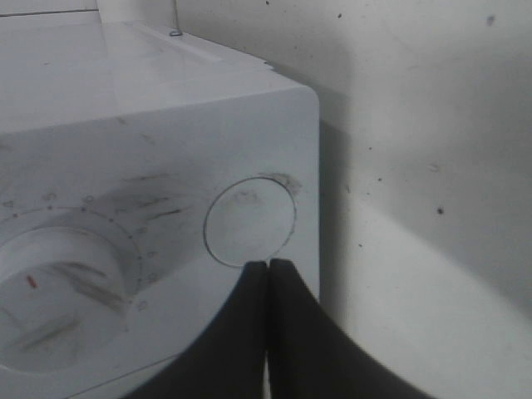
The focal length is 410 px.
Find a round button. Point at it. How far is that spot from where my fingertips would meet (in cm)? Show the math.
Where the fingertips would meet: at (266, 291), depth ≈ 12.0 cm
Round button: at (249, 221), depth ≈ 14.7 cm
Ahead = object depth − fingertip depth = 14.7 − 12.0 = 2.7 cm
Right of the fingertips ≈ -0.6 cm
Down from the fingertips ≈ -1.8 cm
Total distance = √(ahead² + right² + down²) = √(2.7² + (-0.6)² + (-1.8)²) = 3.3 cm
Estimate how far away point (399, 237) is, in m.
0.146
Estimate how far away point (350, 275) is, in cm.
18.4
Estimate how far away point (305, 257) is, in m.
0.166
